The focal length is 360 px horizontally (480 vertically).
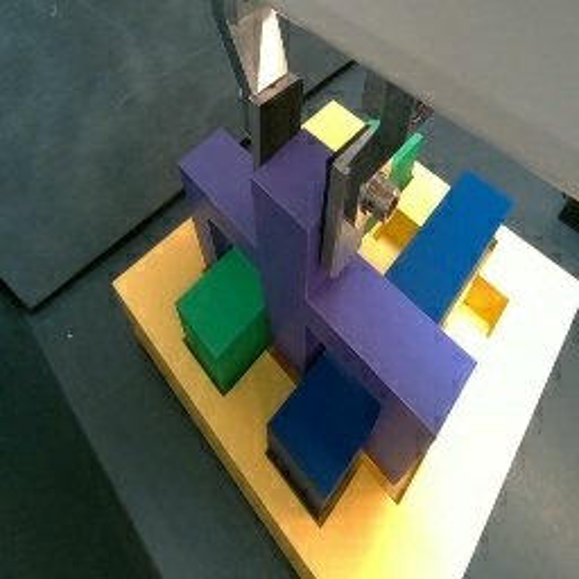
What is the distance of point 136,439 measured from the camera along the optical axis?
0.242 meters

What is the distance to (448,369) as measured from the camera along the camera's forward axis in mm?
137

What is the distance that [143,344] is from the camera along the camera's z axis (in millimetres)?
261

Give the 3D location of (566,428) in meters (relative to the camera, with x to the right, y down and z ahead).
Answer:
(0.203, 0.073, 0.251)

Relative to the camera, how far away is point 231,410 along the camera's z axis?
198mm

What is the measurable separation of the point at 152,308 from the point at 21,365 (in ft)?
0.310

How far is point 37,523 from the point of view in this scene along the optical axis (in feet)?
0.524

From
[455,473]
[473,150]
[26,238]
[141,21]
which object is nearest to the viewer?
[455,473]

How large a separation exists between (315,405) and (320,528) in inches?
1.82

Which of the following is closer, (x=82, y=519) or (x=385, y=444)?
(x=385, y=444)

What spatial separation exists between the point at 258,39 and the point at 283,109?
0.067ft

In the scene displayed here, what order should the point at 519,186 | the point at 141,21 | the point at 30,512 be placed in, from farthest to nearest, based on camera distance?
the point at 519,186
the point at 141,21
the point at 30,512

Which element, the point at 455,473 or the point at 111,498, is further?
the point at 111,498

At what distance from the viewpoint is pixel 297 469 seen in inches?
6.39

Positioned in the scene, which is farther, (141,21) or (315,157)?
(141,21)

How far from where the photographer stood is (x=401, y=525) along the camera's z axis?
173 millimetres

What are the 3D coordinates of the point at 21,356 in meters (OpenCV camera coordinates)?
(-0.179, 0.033, 0.240)

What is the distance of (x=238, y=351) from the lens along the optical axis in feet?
0.635

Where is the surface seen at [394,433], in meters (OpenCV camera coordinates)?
(0.048, 0.046, 0.153)

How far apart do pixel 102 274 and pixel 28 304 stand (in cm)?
5.6

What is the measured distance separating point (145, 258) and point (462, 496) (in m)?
0.219

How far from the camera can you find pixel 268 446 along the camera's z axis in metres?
0.186

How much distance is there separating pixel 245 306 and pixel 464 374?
109 mm
